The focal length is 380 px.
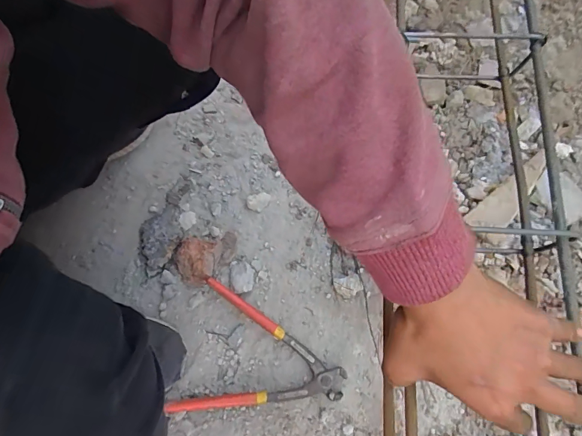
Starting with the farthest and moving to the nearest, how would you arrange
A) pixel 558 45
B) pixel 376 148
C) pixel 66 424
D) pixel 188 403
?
pixel 558 45, pixel 188 403, pixel 376 148, pixel 66 424

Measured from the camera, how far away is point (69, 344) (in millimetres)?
170

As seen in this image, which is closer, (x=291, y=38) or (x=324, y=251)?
(x=291, y=38)

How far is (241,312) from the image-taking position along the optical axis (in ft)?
1.657

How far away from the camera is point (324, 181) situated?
0.203 m

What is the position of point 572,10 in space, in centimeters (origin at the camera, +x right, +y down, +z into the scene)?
(52.8, -38.9, 70.6)

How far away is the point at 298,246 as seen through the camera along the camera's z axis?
553 mm

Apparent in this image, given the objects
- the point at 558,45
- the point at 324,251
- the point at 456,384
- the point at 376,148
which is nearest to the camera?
the point at 376,148

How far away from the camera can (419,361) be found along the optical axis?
24.0cm

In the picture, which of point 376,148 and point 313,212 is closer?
point 376,148

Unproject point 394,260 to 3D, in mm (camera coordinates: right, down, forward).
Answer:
(58, 24, 209)

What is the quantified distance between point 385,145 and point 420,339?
12.7cm

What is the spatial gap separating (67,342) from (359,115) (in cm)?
17.0

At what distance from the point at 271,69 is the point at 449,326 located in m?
0.178

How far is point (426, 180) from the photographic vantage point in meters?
0.187

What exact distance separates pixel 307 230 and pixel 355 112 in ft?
1.282

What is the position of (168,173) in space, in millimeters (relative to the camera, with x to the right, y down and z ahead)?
(-192, -69, 590)

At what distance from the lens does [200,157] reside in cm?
60.2

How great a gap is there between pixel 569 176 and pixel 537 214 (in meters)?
0.086

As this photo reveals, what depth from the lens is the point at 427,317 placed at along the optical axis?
229 mm

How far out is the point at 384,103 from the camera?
18.0cm

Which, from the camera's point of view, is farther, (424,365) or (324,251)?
(324,251)

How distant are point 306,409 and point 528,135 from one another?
546 mm
